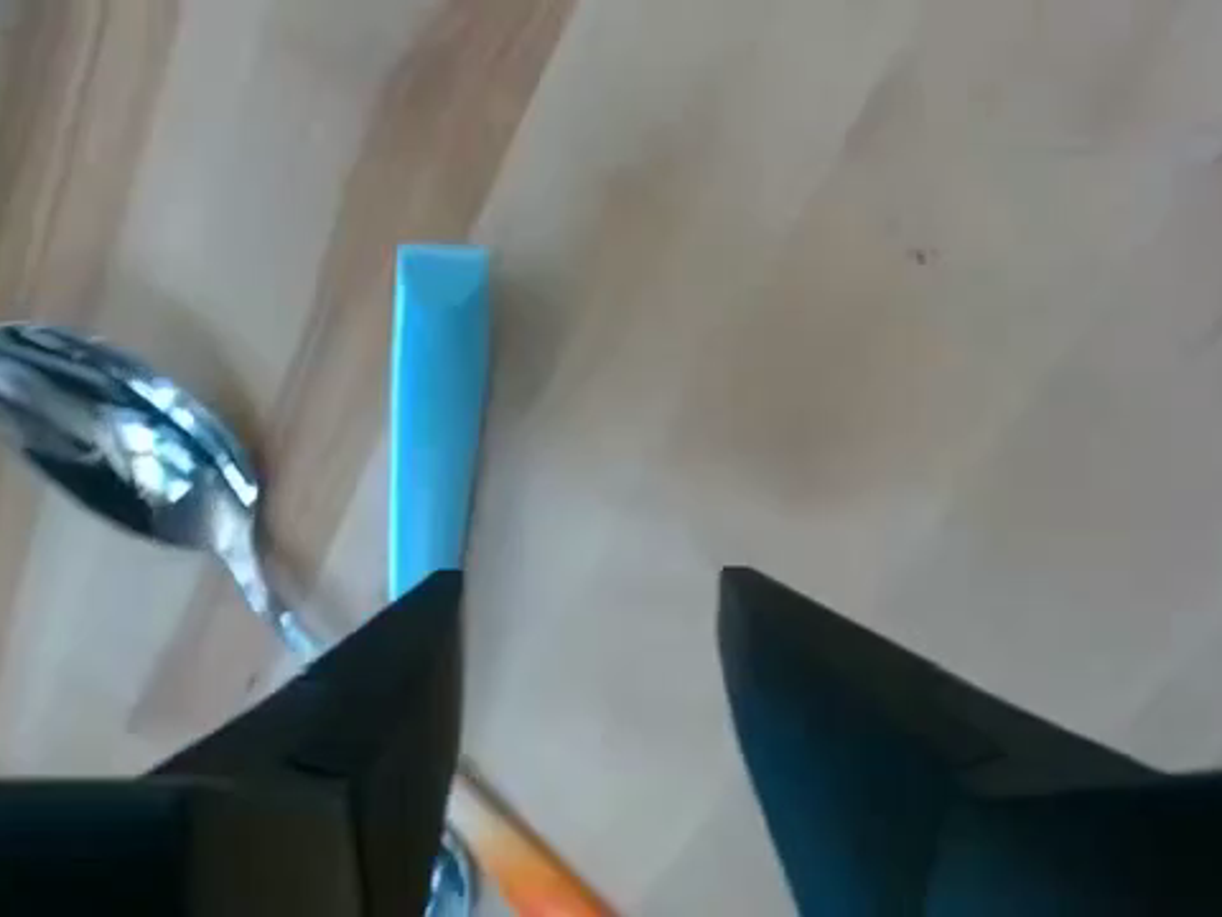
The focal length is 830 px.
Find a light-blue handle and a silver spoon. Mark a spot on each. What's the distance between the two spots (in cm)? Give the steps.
Light-blue handle: pixel (444, 304), depth ≈ 11.7 cm
Silver spoon: pixel (108, 429), depth ≈ 13.5 cm
Difference across the image ≈ 6.0 cm
Depth difference = 13.5 - 11.7 = 1.8 cm
Total distance = √(difference across the image² + depth difference²) = √(6.0² + 1.8²) = 6.3 cm
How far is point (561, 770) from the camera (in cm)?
15.3
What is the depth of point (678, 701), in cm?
14.4
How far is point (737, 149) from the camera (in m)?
0.117
